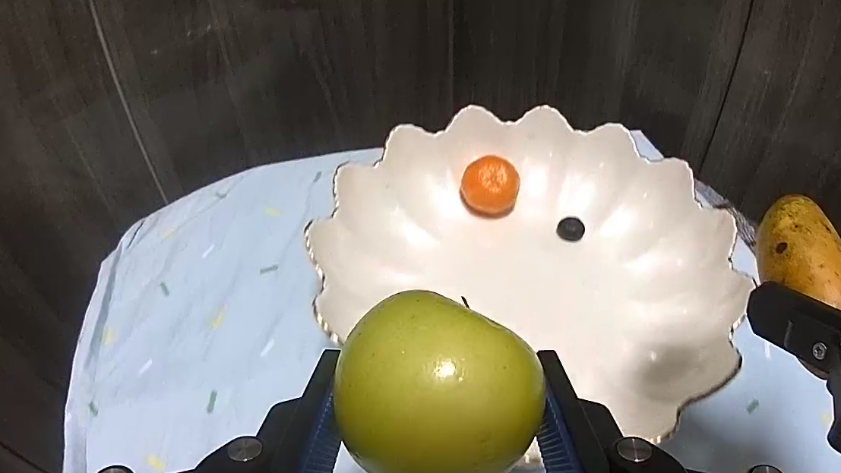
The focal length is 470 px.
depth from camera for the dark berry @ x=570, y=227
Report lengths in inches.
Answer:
13.9
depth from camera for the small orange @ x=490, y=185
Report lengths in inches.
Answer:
13.9
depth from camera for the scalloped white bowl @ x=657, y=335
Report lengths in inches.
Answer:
11.3
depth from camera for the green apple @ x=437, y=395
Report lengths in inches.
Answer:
3.2
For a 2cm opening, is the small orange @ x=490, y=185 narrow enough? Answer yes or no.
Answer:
no
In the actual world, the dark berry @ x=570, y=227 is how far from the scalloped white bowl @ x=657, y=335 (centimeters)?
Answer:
10.9
